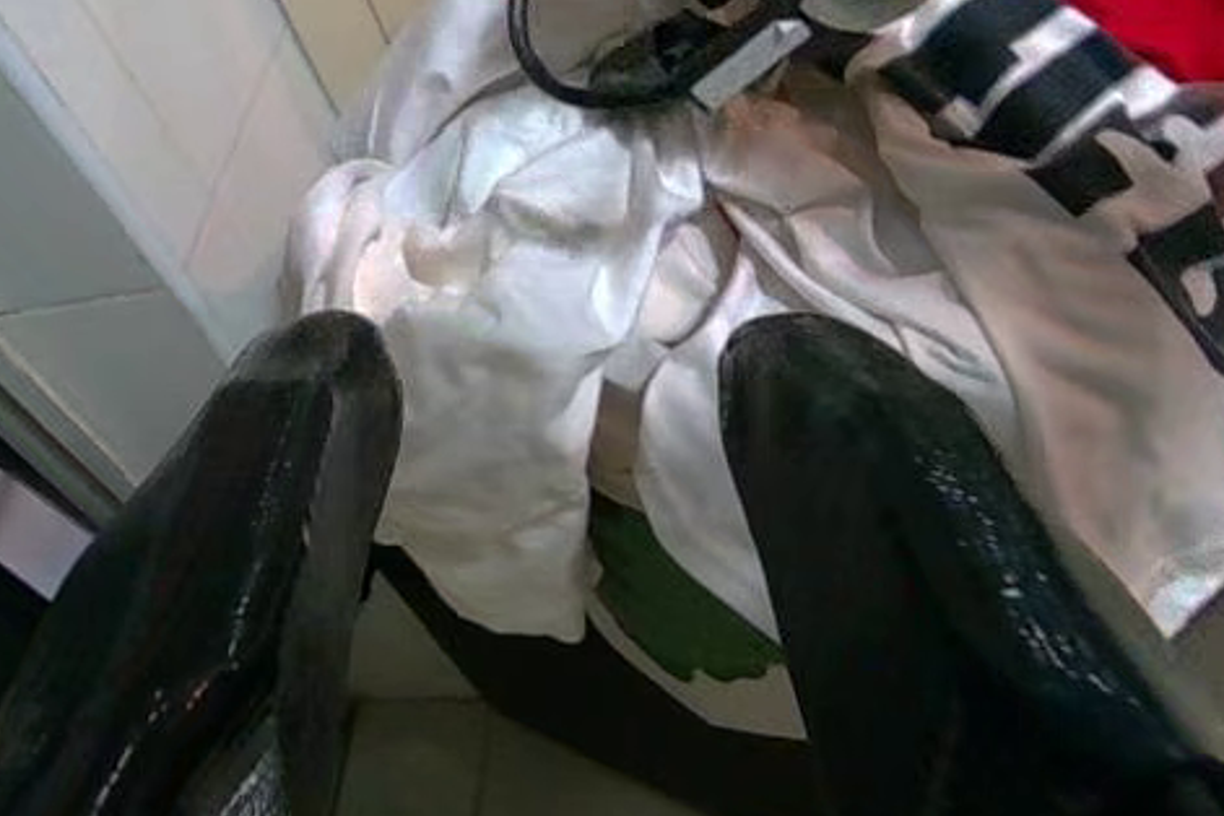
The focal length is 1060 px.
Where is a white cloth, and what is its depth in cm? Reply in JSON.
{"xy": [557, 266], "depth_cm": 35.2}
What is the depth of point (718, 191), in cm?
37.6
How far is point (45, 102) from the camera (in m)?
0.49
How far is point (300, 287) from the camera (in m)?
0.38
